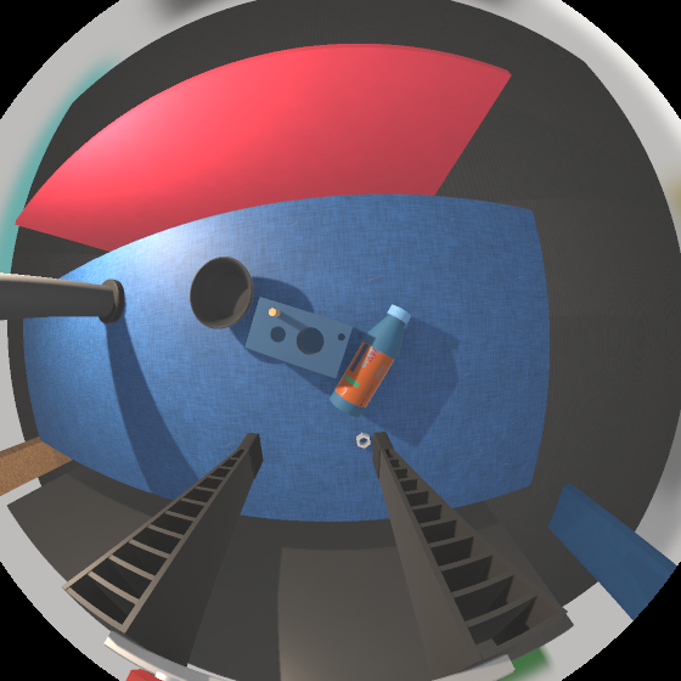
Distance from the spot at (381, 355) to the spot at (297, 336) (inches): 4.1 in
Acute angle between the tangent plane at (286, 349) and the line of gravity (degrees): 90 deg
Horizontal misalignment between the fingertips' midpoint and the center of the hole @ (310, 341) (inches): 2.3 in
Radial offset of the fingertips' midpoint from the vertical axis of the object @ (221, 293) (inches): 7.7 in
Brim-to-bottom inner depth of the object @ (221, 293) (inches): 1.6 in
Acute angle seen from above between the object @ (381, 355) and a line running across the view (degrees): 60 deg
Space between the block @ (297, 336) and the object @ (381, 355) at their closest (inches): 0.3 in
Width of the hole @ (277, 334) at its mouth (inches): 0.8 in
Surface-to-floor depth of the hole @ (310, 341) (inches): 1.1 in
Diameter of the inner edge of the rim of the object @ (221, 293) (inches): 3.8 in
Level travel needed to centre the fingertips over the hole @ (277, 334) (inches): 3.5 in
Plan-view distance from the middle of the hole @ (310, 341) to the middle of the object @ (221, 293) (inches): 5.6 in
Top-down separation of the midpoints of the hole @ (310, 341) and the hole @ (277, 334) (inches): 1.6 in
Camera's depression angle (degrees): 87 deg
